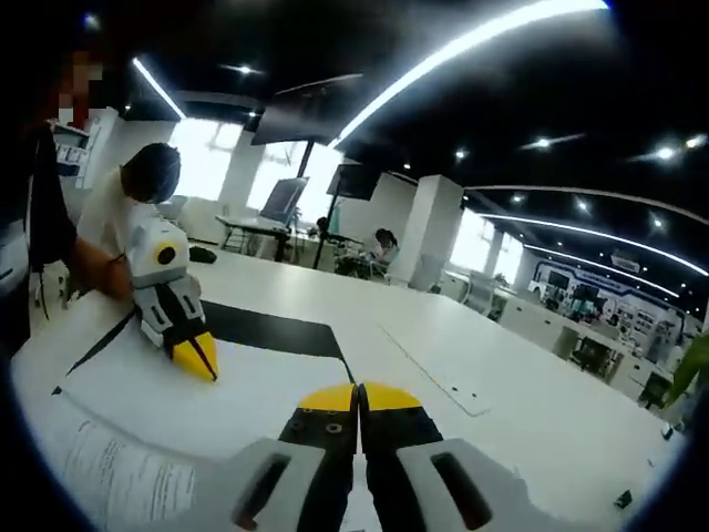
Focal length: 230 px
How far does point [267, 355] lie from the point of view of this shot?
about 0.9 ft
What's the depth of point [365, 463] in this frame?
about 0.5 ft
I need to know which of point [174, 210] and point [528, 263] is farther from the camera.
point [528, 263]
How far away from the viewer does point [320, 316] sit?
about 1.5 ft
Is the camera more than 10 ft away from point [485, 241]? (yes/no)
yes
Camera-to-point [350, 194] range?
about 6.6 ft
